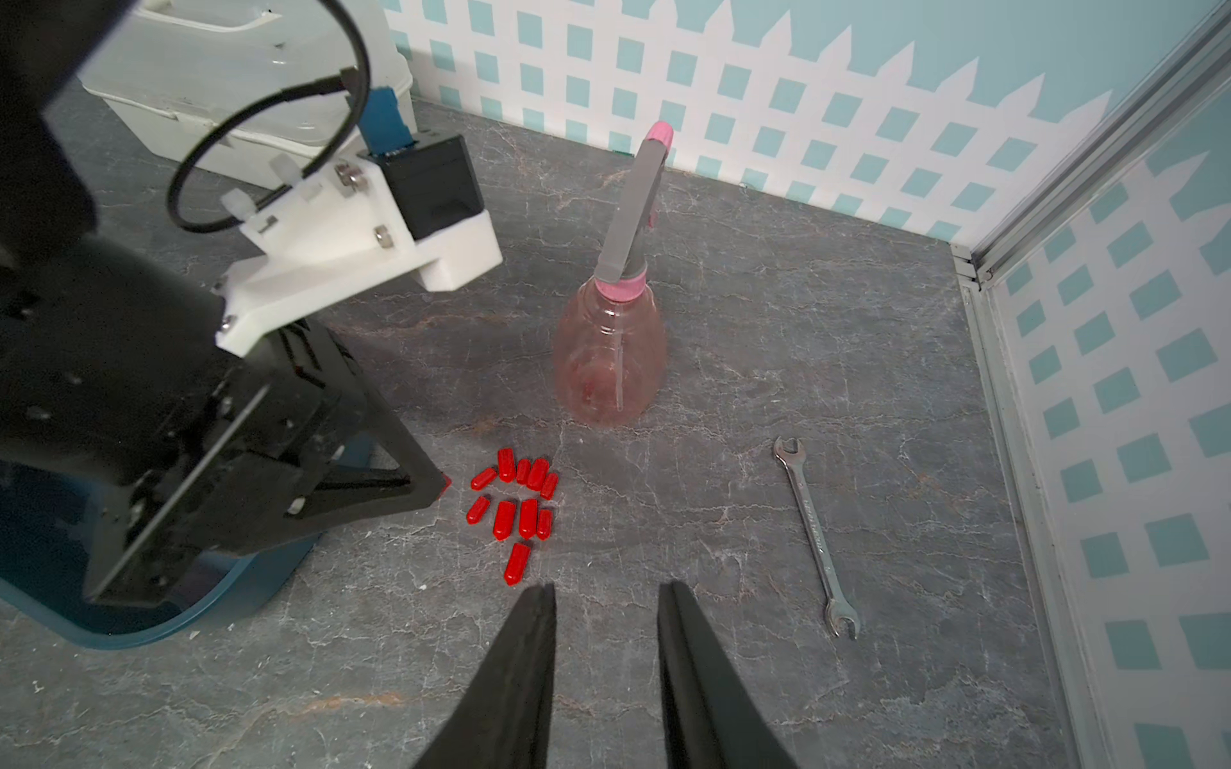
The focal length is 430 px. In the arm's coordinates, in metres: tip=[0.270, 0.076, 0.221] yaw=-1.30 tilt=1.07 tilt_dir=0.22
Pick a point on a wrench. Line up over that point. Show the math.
Wrench: at (840, 612)
Where the gripper would land: (575, 665)
Error right in the picture ≈ 0.181 m
Error up in the picture ≈ 0.031 m
Picture right, in the arm's axes = (cos(yaw), sin(yaw)) = (cos(-1.30), sin(-1.30)) = (0.267, -0.964)
Picture up, in the arm's axes = (-sin(yaw), cos(yaw)) = (0.964, 0.267)
Move = error right × picture right + error up × picture up = 0.181 × (0.267, -0.964) + 0.031 × (0.964, 0.267) = (0.078, -0.166) m
Goal = tip + move = (0.270, 0.076) + (0.078, -0.166) = (0.348, -0.090) m
Length of the move = √(0.078² + (-0.166)²) = 0.183 m
Lined up to begin with (within 0.02 m)? 0.183 ≥ 0.02, so no
